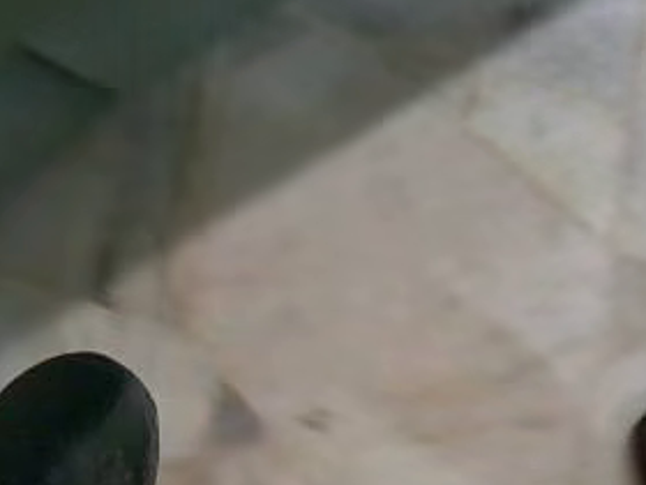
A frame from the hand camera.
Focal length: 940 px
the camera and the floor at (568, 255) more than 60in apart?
no

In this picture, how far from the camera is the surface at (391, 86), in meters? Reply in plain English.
The camera is separated from the surface at (391, 86) by 0.730m.

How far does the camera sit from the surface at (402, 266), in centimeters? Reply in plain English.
The z-distance from the camera to the surface at (402, 266) is 71.5cm.

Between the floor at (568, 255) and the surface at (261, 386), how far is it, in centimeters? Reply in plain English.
A straight line from the surface at (261, 386) to the floor at (568, 255) would be 25.8cm long.

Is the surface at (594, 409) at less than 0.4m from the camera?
no

